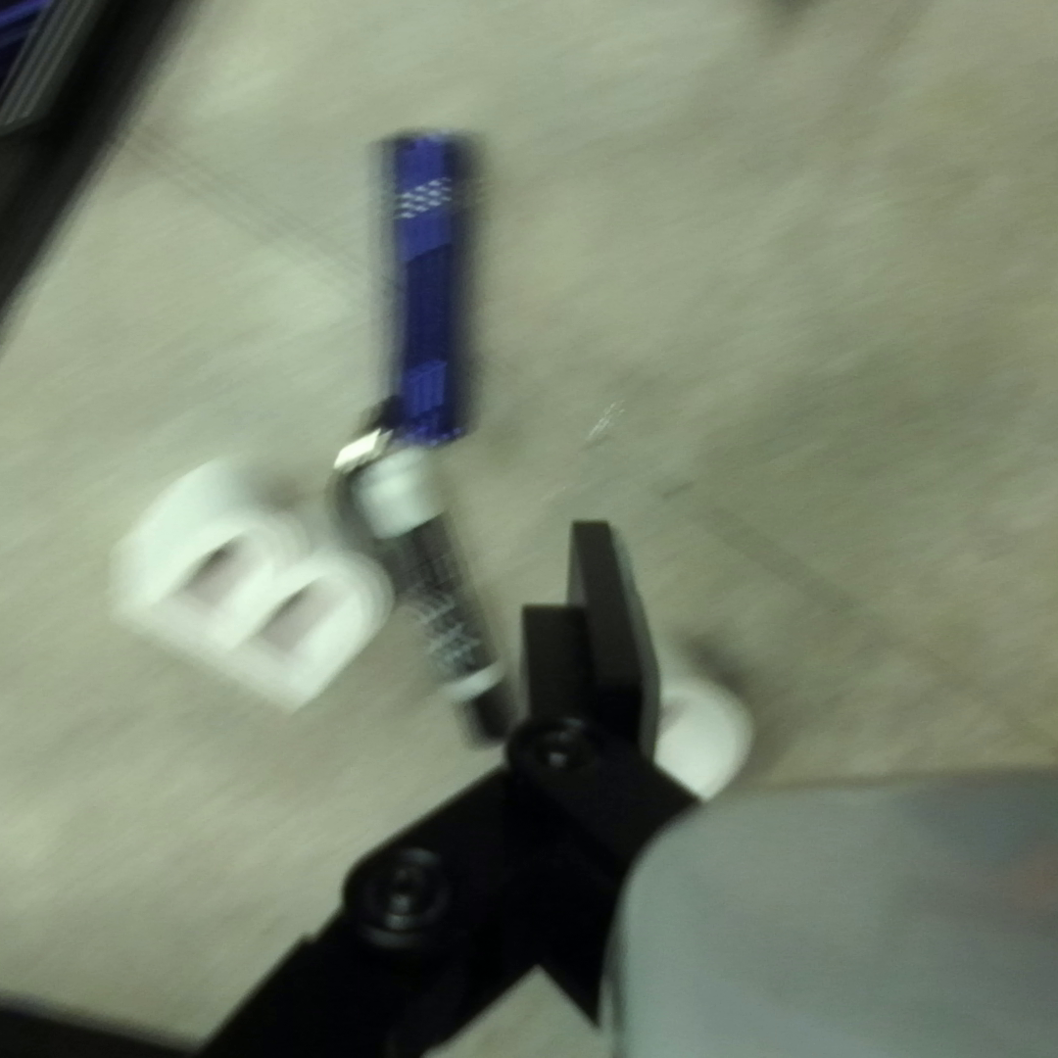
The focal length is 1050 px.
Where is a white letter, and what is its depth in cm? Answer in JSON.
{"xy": [257, 595], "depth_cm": 30.5}
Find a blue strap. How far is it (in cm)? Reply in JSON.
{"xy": [429, 304], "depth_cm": 29.6}
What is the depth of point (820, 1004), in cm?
6.7
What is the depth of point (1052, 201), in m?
0.361
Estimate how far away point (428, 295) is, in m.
0.295
